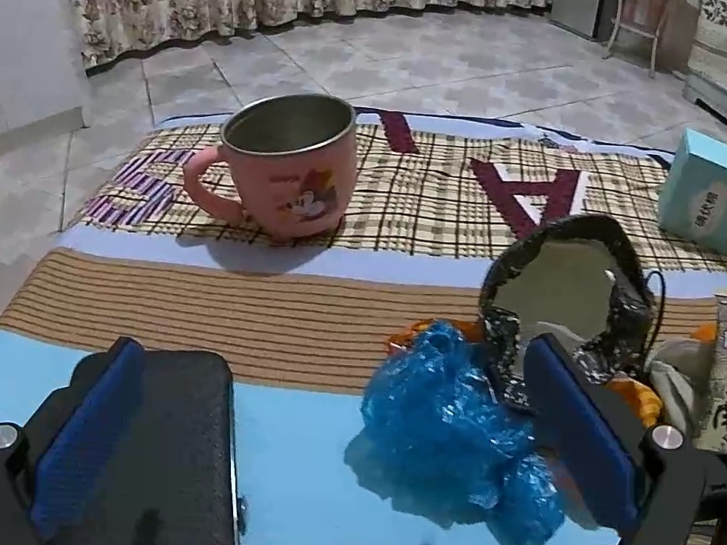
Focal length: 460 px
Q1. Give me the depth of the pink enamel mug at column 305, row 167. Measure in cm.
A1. The depth is 24.0 centimetres.

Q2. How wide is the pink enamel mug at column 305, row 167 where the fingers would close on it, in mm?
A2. Around 102 millimetres, I'd say.

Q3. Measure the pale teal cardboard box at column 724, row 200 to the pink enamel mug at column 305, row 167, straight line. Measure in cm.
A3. ~30.1 centimetres

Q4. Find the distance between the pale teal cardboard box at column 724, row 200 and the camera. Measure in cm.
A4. 24.7 centimetres, roughly.

